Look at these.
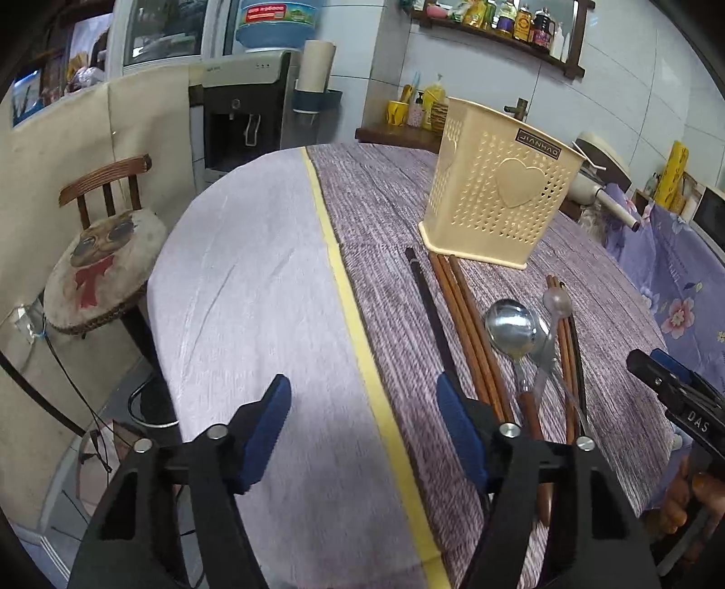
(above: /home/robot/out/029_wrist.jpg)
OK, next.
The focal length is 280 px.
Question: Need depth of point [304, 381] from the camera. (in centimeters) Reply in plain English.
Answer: I'd estimate 15.4 centimeters.

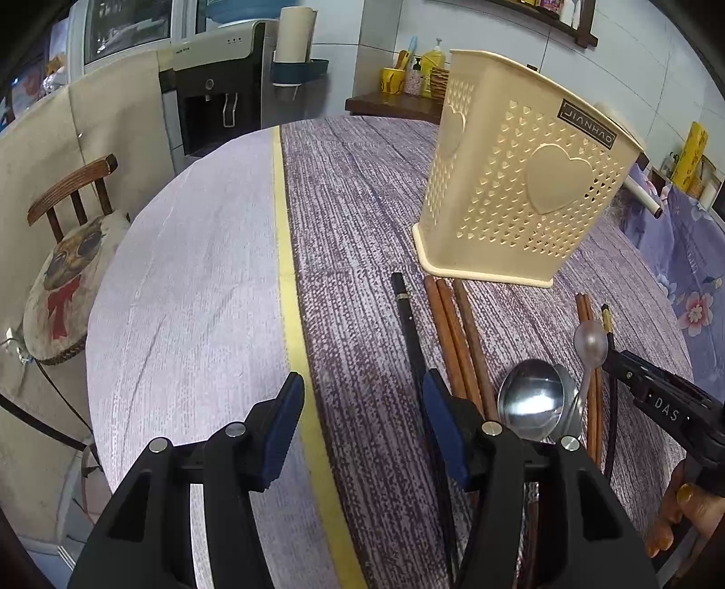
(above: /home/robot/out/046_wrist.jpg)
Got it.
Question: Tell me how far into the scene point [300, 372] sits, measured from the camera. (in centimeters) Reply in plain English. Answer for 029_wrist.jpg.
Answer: Roughly 15.8 centimeters from the viewpoint.

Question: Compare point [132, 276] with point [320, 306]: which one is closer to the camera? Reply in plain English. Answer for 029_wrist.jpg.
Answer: Pretty sure it's point [320, 306].

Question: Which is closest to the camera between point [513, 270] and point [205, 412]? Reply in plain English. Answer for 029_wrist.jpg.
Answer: Point [205, 412] is closer to the camera.

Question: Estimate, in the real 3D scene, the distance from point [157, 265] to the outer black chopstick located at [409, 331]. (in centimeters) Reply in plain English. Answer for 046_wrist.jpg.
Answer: Just about 19.6 centimeters.

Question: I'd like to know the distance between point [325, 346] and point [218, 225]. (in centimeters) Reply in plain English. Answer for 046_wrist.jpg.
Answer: I'd say 14.7 centimeters.

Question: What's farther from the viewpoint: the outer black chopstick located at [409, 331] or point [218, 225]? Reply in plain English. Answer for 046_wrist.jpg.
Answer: Point [218, 225] is farther.

